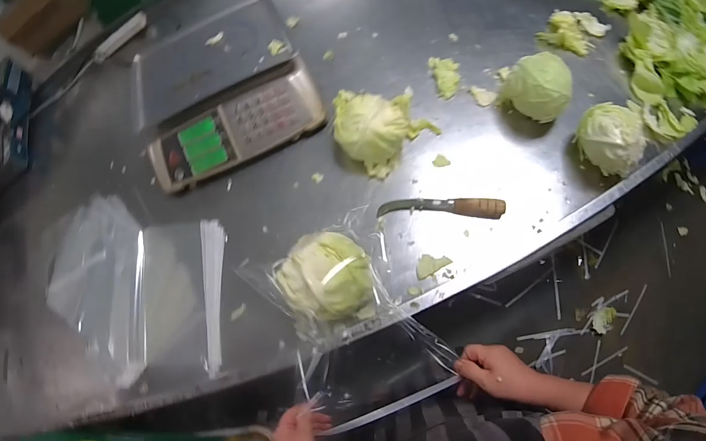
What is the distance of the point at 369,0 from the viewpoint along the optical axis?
74.8cm

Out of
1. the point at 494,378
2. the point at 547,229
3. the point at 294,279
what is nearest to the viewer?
the point at 494,378

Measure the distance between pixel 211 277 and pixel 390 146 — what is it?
36.4 centimetres

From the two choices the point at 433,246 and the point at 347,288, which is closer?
the point at 347,288

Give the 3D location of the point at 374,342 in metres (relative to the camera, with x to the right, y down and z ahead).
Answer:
(0.075, 0.400, 1.159)

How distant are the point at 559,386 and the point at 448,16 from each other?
74.0 cm

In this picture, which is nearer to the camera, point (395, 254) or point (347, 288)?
point (347, 288)

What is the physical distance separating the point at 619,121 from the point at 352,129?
445mm

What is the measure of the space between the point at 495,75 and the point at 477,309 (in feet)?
2.873

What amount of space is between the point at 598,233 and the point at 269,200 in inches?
52.55

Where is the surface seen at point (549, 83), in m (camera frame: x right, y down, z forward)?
(0.324, -0.220, 0.499)

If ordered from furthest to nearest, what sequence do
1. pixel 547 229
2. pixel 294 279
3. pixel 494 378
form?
pixel 547 229
pixel 294 279
pixel 494 378

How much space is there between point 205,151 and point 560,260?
4.192 ft

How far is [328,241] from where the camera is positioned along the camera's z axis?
464 millimetres

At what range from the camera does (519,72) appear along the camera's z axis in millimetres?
532

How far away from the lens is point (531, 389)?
14.09 inches

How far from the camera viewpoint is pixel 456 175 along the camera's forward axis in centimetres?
58.8

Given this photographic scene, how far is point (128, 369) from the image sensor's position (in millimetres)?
546

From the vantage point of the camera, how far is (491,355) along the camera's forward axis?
417 mm

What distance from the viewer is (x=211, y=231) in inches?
23.96

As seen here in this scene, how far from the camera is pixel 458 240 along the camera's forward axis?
0.548m

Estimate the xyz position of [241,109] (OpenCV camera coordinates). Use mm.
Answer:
(-194, -198, 604)

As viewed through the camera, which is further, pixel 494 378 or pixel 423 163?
pixel 423 163
